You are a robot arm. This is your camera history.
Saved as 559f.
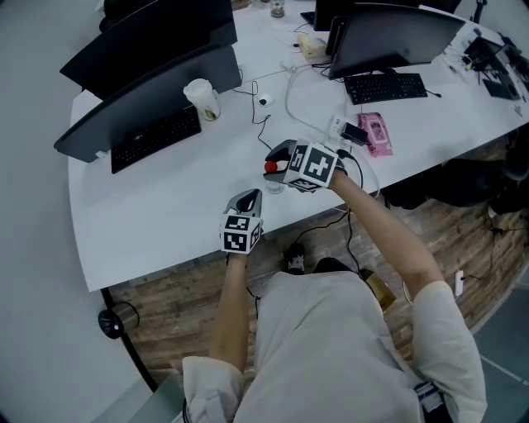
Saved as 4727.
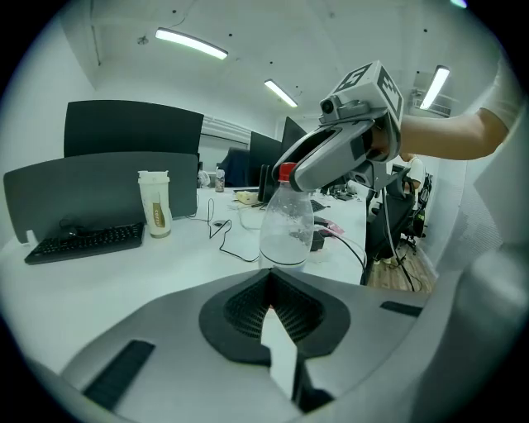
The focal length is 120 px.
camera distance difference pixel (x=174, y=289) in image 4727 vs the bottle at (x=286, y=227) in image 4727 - 2.1 in
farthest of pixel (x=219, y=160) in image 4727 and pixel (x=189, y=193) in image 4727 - pixel (x=219, y=160) in image 4727
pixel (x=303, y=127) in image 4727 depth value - 135.8 in
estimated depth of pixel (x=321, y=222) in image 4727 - 17.2 in
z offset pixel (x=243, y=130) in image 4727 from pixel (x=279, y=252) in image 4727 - 116.4 in
